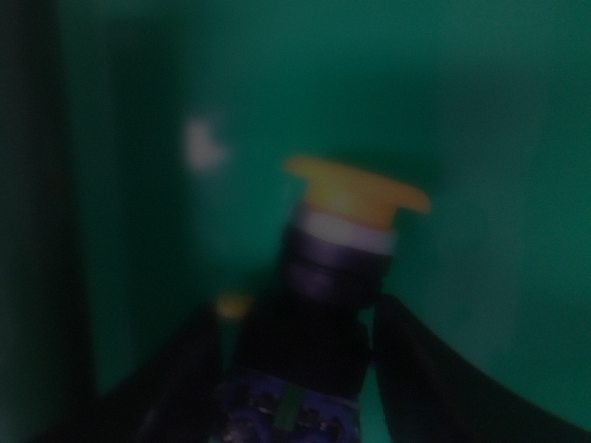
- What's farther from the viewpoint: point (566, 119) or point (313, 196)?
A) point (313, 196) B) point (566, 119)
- B) point (566, 119)
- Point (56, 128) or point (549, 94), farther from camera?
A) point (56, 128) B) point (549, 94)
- B) point (549, 94)
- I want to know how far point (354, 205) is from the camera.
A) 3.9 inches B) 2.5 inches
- A) 3.9 inches
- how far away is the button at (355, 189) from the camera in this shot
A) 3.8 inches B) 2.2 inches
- A) 3.8 inches
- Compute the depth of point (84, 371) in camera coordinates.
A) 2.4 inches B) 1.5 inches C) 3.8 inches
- C) 3.8 inches
